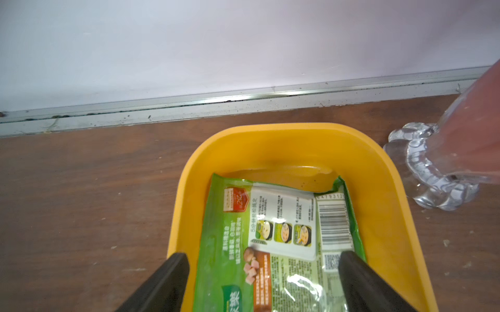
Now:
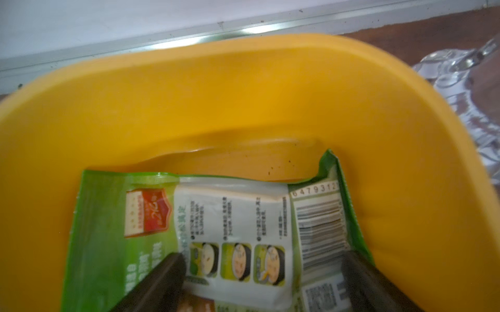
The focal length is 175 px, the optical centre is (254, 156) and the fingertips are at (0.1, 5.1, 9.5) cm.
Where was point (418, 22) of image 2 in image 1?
[404, 100]
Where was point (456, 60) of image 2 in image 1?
[422, 131]
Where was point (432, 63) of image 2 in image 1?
[408, 131]
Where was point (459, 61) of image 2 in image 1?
[423, 132]
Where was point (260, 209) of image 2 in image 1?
[298, 203]
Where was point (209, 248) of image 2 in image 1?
[267, 224]
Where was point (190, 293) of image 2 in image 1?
[254, 249]
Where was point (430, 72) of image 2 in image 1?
[408, 136]
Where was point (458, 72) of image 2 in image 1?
[422, 139]
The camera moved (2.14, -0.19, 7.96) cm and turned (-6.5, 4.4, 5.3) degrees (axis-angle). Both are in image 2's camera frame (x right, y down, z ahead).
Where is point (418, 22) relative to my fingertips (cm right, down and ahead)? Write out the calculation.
Match in image 1: (404, 100)
Lens distortion: small
Without the rotation = (404, 100) rotated by (6.5, -4.4, -5.3) degrees = (382, 68)
Parallax in y = 68 − 22 = 46 px
Pixels from centre = 68 − 156 = -88 px
Depth = (focal length × move down − pixels from centre × move ahead) / parallax = (175 × (-0.19) − (-88) × 7.96) / 46 = (-33.25 − (-700.48)) / 46 = 667.23 / 46 = 14.5 cm
Right of the camera ≈ 13.6 cm
Down from the camera ≈ -10.4 cm
From the fingertips = (right, down, depth) − fingertips = (13.6, -10.4, 14.5) − (0.1, 5.1, 9.5) = (13.5, -15.5, 5.0) cm
Between the fingers? no
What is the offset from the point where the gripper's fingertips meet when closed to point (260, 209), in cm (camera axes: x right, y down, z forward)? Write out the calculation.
Match in image 1: (298, 203)
Lens distortion: small, but non-square pixels can throw off triangulation
Estimated depth ≈ 9.6 cm
Right of the camera ≈ 0.3 cm
Down from the camera ≈ 2.7 cm
From the fingertips = (right, down, depth) − fingertips = (0.3, 2.7, 9.6) − (0.1, 5.1, 9.5) = (0.2, -2.4, 0.1) cm
Between the fingers? no
